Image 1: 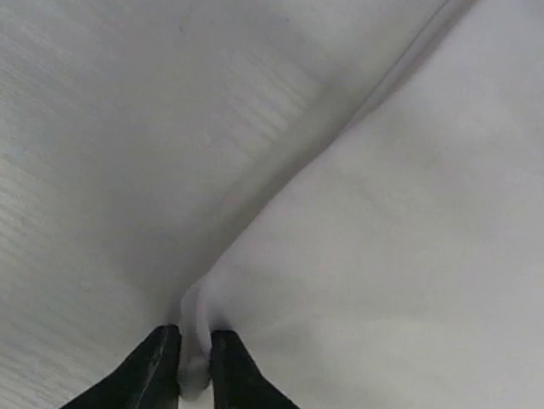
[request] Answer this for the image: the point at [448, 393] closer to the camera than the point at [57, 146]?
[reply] Nope.
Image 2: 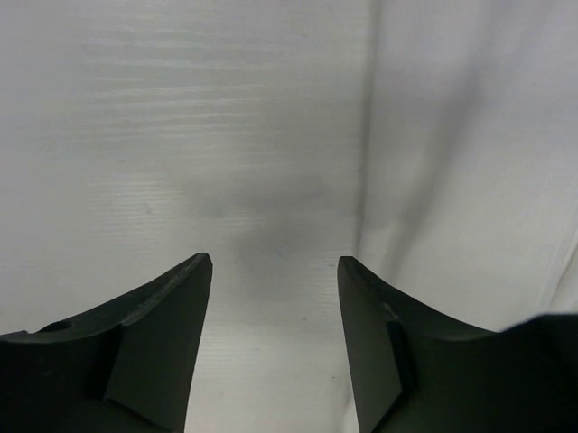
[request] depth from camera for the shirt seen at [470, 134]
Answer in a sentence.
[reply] The shirt seen at [470, 134] is at a depth of 145 mm.
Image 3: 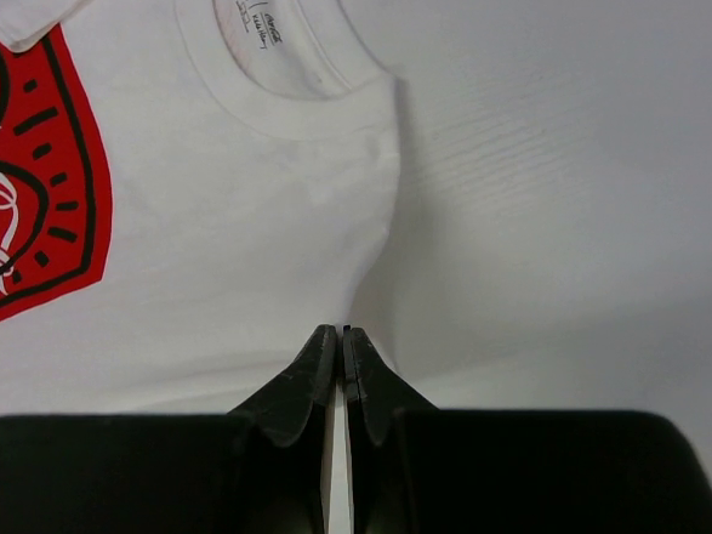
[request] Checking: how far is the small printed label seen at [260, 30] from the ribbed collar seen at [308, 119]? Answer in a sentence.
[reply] From the small printed label seen at [260, 30] to the ribbed collar seen at [308, 119] it is 57 mm.
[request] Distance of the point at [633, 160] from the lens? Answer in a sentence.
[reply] The camera is separated from the point at [633, 160] by 248 mm.
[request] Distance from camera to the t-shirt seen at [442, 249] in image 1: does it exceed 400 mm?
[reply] Nope.
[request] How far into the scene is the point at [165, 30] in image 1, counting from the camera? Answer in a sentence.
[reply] Looking through the camera, the point at [165, 30] in image 1 is about 119 mm away.
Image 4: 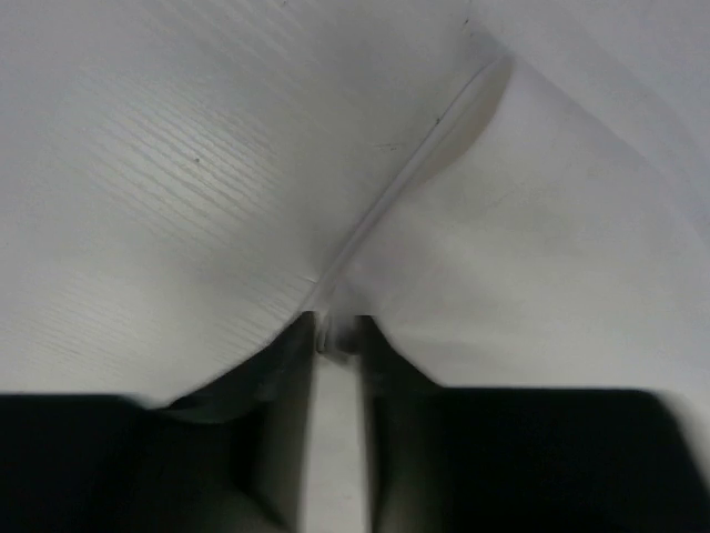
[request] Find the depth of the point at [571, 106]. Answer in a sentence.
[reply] Measured from the camera, the point at [571, 106] is 126 mm away.
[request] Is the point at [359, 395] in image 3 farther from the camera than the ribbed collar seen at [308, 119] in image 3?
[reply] Nope.
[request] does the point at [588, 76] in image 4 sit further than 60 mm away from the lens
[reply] Yep.
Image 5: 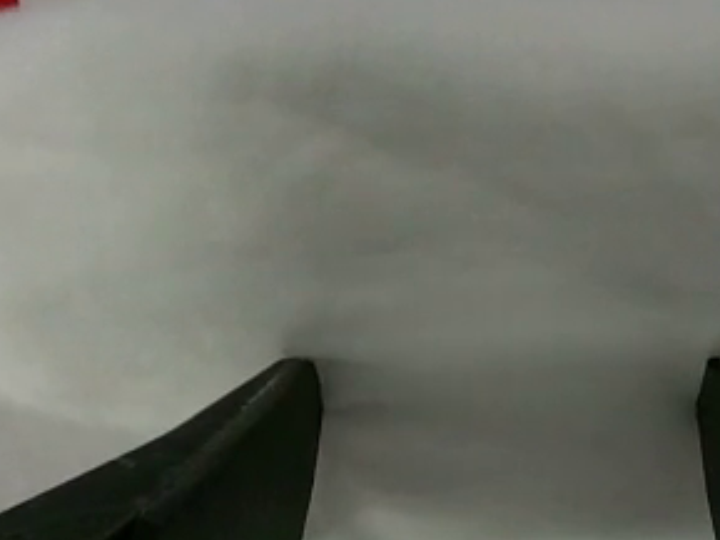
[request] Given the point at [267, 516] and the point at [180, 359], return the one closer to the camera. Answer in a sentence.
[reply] Of the two, the point at [267, 516] and the point at [180, 359], the one nearest the camera is the point at [267, 516].
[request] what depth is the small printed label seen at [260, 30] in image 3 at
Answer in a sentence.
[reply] The small printed label seen at [260, 30] in image 3 appears at a camera distance of 263 mm.
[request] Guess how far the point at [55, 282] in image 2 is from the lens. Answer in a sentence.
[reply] The distance from the camera to the point at [55, 282] in image 2 is 179 mm.
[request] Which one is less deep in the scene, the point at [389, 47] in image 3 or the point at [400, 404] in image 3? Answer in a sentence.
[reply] Measured from the camera, the closer of the point at [389, 47] in image 3 and the point at [400, 404] in image 3 is the point at [400, 404] in image 3.
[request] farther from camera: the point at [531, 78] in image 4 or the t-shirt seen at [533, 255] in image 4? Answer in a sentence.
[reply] Between the t-shirt seen at [533, 255] in image 4 and the point at [531, 78] in image 4, the one that lies farther from the camera is the t-shirt seen at [533, 255] in image 4.
